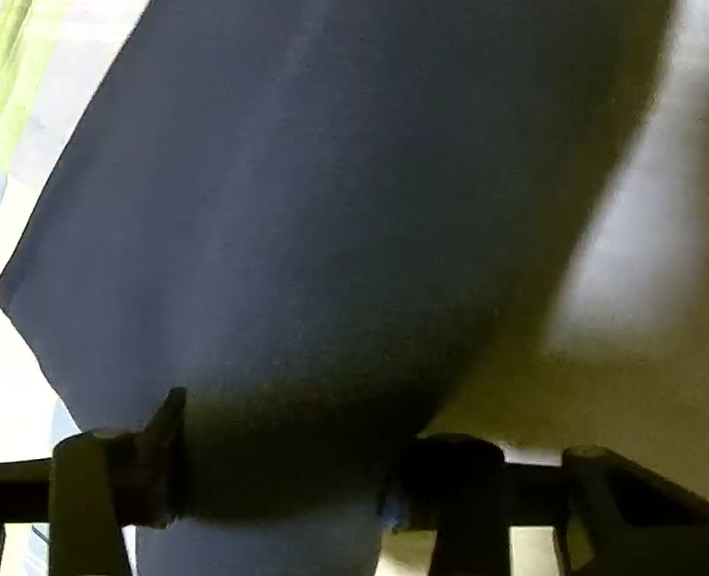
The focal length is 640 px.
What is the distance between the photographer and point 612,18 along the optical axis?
12.1cm

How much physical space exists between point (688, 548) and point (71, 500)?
0.262 ft

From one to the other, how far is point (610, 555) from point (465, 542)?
0.059 feet

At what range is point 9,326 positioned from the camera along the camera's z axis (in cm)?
29.9

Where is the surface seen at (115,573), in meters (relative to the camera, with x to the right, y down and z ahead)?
(-0.026, 0.032, 0.063)

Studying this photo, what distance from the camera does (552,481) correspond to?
90mm

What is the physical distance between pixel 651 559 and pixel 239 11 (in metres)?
0.198

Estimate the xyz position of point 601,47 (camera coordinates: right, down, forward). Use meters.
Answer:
(0.054, -0.050, 0.122)

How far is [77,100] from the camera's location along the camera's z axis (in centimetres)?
28.9

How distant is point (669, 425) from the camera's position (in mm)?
119

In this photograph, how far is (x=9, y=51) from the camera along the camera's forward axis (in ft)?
1.206

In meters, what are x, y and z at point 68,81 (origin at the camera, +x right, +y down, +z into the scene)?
(-0.149, -0.109, 0.299)

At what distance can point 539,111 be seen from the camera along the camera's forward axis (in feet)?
0.413

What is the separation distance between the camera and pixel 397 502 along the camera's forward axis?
0.331 ft

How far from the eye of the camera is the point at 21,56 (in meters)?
0.353
